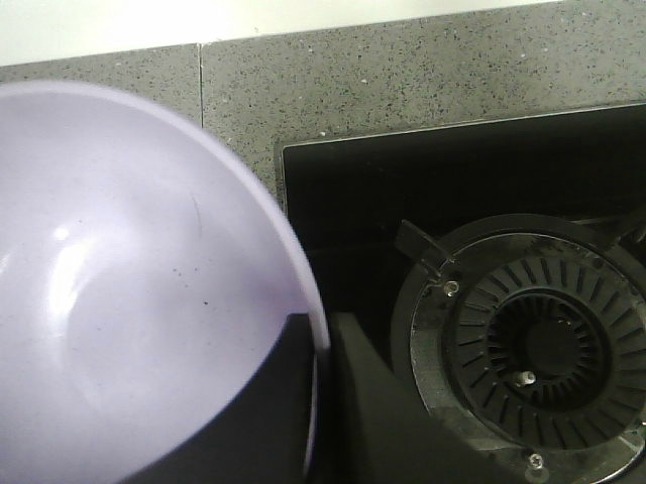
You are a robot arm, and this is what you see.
The image puts point [619, 411] at a depth of twenty-seven centimetres.
The image puts point [331, 252] at a depth of thirty-five centimetres.
The image puts point [434, 322] at a depth of thirty-one centimetres.
The image puts point [43, 29] at a depth of thirty-nine centimetres.
